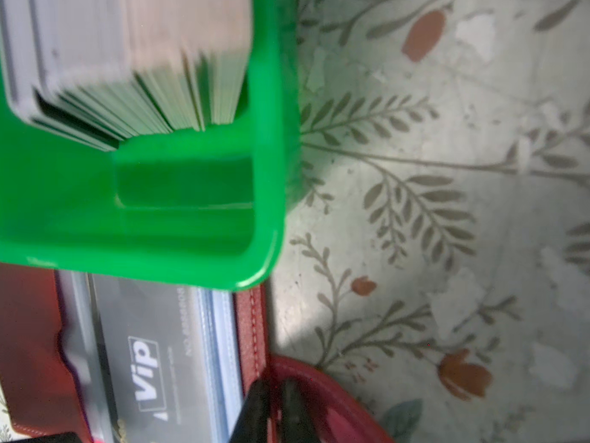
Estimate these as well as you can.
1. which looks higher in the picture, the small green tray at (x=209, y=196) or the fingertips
the small green tray at (x=209, y=196)
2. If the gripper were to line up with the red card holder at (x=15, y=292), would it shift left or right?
left
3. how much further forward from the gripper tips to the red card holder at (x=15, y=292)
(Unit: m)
about 0.044 metres
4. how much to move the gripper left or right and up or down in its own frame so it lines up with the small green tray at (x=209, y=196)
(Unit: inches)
0.8 inches to the left, 2.1 inches up
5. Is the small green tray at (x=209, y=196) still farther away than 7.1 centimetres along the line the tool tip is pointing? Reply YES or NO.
NO
